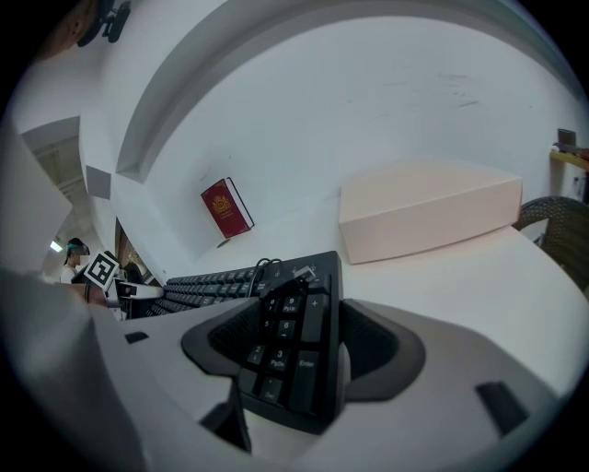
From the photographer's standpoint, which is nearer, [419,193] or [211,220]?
[419,193]

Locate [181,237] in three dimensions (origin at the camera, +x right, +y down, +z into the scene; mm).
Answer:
(-739, 34, 747)

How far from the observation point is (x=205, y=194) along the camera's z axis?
1.652 ft

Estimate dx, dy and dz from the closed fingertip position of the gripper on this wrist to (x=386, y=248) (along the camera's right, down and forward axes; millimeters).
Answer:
(112, -34, 40)

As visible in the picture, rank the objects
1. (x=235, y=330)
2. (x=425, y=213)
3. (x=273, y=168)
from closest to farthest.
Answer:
(x=235, y=330)
(x=425, y=213)
(x=273, y=168)

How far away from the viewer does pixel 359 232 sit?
14.4cm

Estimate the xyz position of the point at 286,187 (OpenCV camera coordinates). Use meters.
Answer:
(-0.034, -0.153, 0.465)

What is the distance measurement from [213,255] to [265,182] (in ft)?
1.085

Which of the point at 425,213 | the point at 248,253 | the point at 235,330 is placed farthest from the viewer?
the point at 248,253

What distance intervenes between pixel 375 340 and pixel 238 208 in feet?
1.761

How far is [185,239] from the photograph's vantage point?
745 mm

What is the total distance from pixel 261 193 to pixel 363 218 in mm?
431

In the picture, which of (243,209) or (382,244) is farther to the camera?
(243,209)

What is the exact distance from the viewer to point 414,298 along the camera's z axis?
0.337 feet

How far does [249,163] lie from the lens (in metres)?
0.450

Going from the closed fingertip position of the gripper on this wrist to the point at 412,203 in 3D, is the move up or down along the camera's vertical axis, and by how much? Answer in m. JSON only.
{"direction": "up", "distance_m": 0.081}

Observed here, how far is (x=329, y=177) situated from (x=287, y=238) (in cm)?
24.5

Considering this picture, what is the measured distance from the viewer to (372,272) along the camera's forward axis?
0.501 ft

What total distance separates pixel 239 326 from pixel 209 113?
2.144 feet

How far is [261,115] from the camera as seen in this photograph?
36.3cm

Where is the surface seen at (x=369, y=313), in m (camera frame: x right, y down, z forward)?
(0.047, 0.053, 0.076)

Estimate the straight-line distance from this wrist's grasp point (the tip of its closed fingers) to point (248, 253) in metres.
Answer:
0.260

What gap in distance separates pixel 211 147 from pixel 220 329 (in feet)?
2.007

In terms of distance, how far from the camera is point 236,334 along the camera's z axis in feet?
0.248

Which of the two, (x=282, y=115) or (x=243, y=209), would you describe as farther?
(x=243, y=209)

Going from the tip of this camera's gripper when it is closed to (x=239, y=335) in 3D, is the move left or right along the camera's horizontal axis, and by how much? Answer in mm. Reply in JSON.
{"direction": "left", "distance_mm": 32}

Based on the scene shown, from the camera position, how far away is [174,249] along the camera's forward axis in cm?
77.8
